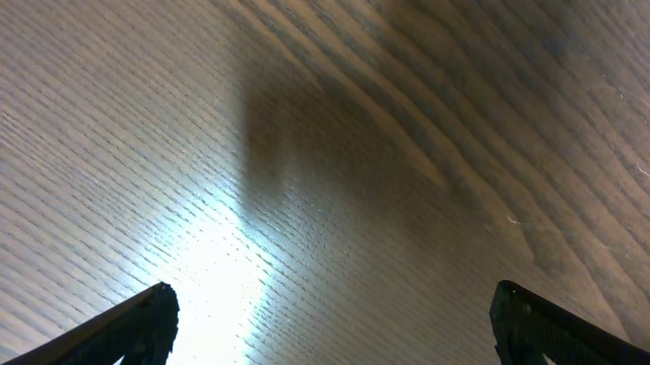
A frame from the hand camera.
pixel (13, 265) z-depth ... 0.15 metres.
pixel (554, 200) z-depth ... 0.17 metres.
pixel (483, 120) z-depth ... 0.16 metres.
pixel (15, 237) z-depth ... 0.15 metres.
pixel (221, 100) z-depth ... 0.15 metres.
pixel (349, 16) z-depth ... 0.14 metres.
